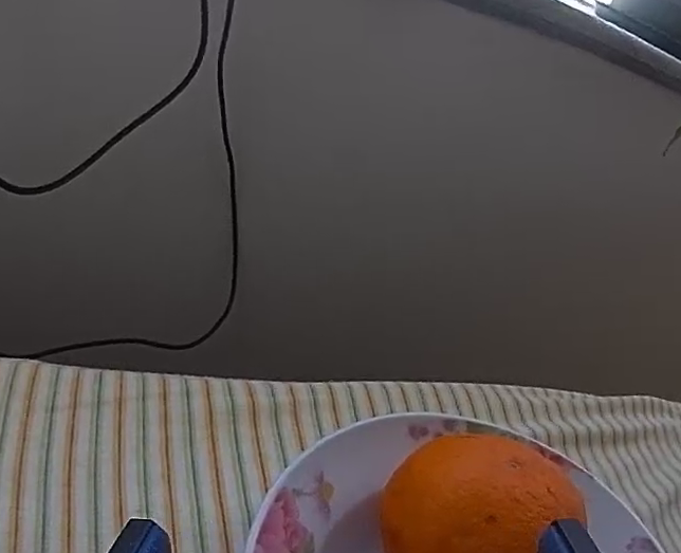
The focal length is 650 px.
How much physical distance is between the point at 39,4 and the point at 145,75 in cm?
8.1

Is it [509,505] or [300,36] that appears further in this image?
[300,36]

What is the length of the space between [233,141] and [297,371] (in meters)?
0.220

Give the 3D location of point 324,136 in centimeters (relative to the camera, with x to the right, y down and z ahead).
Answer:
(-1.1, -9.4, 43.2)

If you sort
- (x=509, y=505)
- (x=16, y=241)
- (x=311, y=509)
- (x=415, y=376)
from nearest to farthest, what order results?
(x=509, y=505), (x=311, y=509), (x=16, y=241), (x=415, y=376)

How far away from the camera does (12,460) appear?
0.210m

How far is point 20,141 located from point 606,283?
0.501m

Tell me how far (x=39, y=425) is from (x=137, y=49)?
235mm

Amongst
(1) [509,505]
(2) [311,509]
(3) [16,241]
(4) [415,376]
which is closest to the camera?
(1) [509,505]

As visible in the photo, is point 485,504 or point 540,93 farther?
point 540,93

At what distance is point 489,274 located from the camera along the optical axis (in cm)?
53.6

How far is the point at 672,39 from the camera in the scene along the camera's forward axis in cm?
48.1

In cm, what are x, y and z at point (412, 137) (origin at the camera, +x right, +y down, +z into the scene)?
(5.0, -9.7, 44.6)

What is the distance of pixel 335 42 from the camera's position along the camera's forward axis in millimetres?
393

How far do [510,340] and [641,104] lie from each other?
0.814 ft

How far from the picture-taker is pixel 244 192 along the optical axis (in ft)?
1.452

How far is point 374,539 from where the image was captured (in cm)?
21.9

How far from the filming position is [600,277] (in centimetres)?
56.8

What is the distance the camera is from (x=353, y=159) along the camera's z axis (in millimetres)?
447

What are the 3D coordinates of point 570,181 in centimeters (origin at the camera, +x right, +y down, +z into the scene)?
(18.3, -8.0, 49.7)

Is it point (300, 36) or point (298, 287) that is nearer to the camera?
point (300, 36)

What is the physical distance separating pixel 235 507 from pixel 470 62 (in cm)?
32.6

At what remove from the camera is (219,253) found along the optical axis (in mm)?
466
